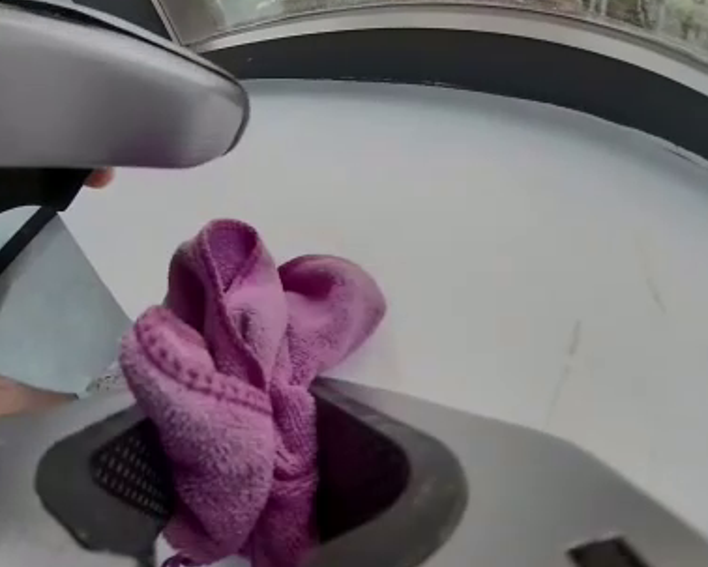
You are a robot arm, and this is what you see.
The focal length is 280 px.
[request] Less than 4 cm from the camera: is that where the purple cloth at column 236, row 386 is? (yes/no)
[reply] no
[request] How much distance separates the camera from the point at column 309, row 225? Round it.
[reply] 17 cm
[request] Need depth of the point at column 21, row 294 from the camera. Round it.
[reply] 65 cm
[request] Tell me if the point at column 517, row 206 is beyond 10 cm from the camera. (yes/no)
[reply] yes
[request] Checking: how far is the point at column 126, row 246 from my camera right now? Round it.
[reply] 17 cm
